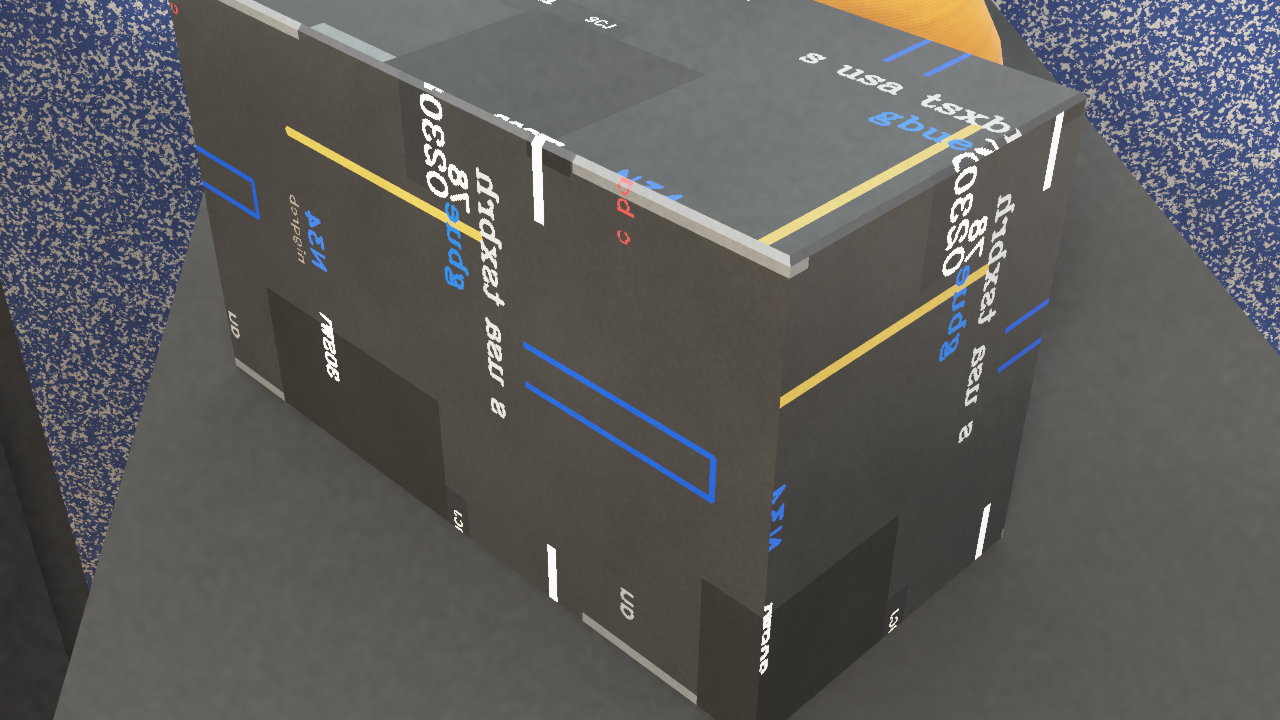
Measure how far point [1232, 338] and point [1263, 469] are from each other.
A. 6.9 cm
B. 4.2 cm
B
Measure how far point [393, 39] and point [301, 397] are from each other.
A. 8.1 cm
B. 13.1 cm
A
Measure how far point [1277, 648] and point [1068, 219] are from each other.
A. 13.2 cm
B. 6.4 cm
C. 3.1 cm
A
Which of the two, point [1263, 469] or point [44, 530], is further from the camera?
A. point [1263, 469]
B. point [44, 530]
B
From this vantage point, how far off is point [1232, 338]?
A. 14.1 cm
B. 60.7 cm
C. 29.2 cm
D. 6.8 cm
C
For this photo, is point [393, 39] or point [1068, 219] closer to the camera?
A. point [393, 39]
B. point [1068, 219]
A
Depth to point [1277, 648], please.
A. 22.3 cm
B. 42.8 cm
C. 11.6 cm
A
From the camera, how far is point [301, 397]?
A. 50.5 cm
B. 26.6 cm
B
